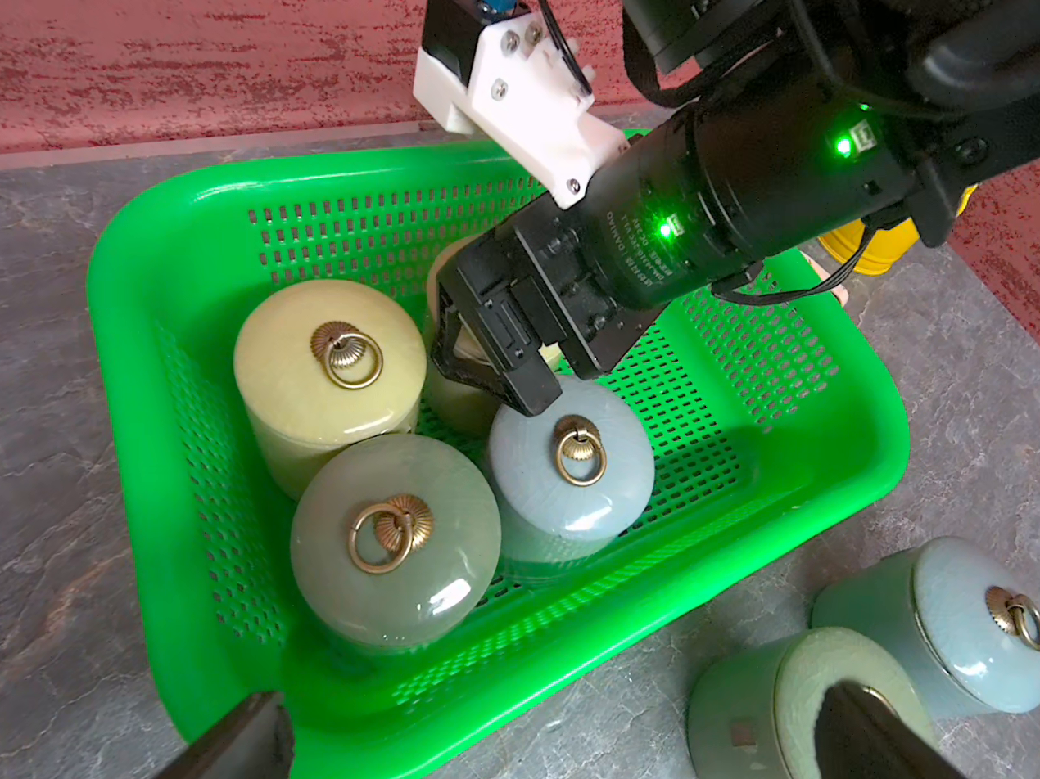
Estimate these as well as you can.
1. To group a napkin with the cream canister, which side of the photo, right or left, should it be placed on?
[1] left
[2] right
[1]
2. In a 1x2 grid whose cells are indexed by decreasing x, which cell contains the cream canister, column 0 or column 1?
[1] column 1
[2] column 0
[1]
